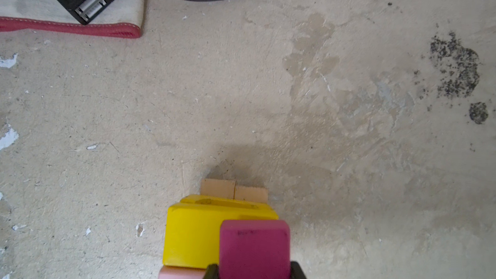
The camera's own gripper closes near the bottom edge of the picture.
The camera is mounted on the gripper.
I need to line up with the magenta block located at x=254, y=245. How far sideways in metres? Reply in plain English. For the magenta block located at x=254, y=245: 0.003 m to the right.
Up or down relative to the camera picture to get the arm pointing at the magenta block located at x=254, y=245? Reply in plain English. Go up.
